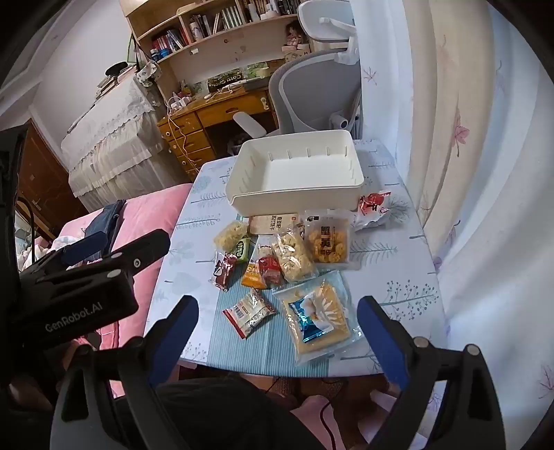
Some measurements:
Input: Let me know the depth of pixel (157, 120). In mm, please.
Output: Around 1242 mm
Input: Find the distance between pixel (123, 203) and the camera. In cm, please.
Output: Around 98.9 cm
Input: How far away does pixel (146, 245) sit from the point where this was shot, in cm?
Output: Around 11.0 cm
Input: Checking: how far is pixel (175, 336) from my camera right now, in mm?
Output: Around 87 mm
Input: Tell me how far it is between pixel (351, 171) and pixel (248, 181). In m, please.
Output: Around 0.291 m
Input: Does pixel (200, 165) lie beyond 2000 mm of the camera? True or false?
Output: False
